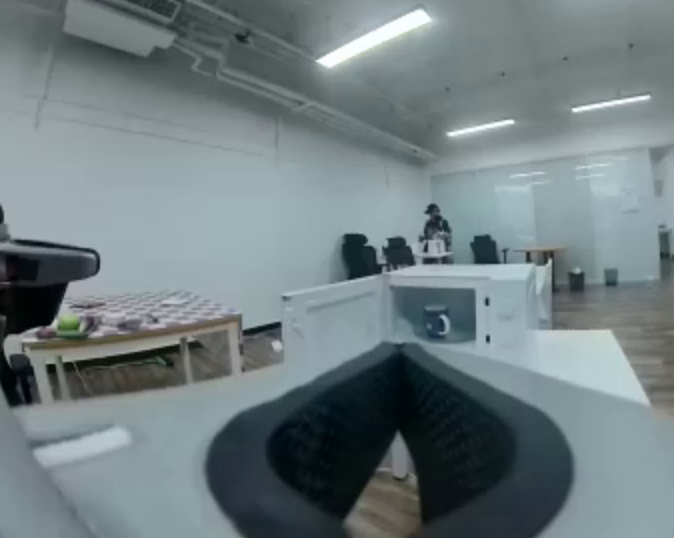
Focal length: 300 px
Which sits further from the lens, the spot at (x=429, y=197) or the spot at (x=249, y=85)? spot at (x=429, y=197)
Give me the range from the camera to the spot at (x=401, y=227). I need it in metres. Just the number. 5.99
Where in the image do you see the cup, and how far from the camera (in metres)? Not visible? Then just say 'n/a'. (x=439, y=325), 0.96 metres
